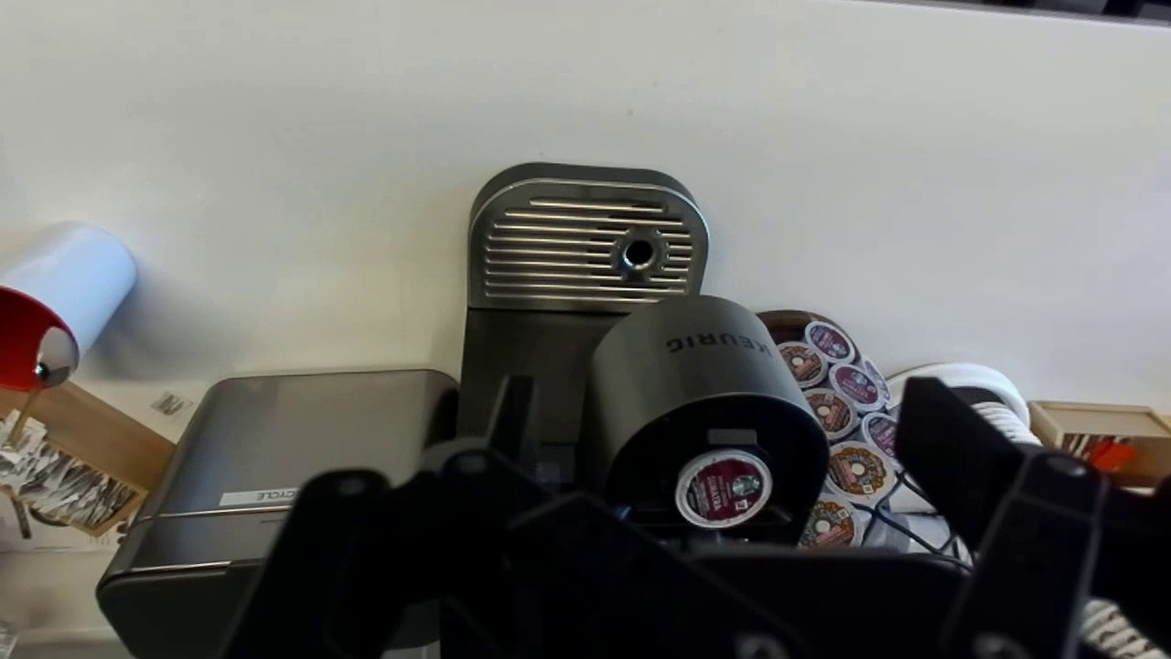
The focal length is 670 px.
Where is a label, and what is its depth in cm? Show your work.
Pixel: (827, 340)
Opposite edges: (809, 324), (852, 359)
Size in the image = √((852 − 809)² + (359 − 324)²) = 55 px
Actual size ≈ 4.9 cm
Distance from the camera = focal length × actual size / size in the image = 670 × 4.9 / 55 = 59.7 cm
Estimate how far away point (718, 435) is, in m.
0.331
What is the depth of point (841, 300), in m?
0.656
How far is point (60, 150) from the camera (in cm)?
50.3
